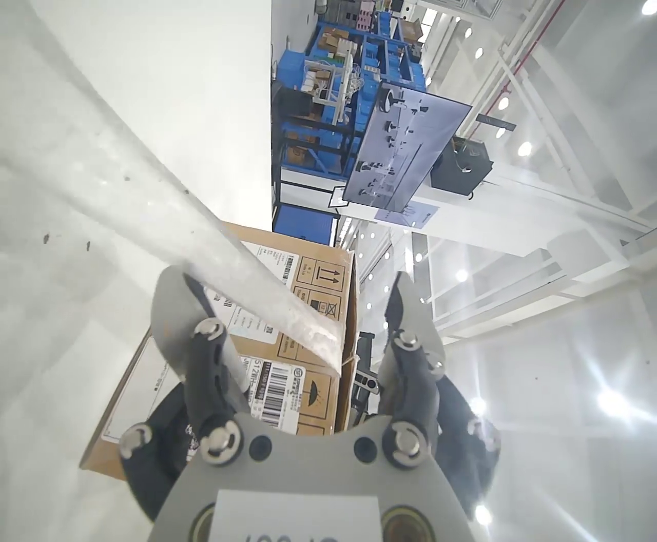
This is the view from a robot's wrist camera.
**Question:** Which of these two is further from the camera: the point at (100, 457), the point at (282, 198)?
**Answer:** The point at (282, 198)

**Question:** How far away does the point at (80, 279) sit from the point where this was shot (cm)? Roughly is fine.
**Answer:** Approximately 12 cm

**Question:** quick check: the point at (241, 431) or the point at (137, 321) closer to cam?
**Answer:** The point at (241, 431)

**Question:** The point at (386, 35) vs the point at (316, 172): is the first one farther from the camera?
**Answer:** Yes

